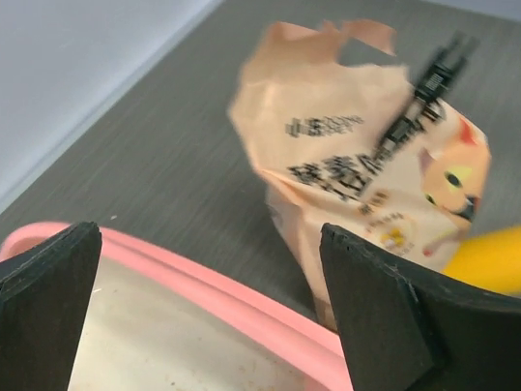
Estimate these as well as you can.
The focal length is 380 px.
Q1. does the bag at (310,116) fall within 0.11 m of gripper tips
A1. No

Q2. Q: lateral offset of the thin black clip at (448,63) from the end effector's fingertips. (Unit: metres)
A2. From here, 0.169 m right.

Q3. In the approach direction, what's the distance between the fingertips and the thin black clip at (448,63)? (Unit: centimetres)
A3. The thin black clip at (448,63): 15.6 cm.

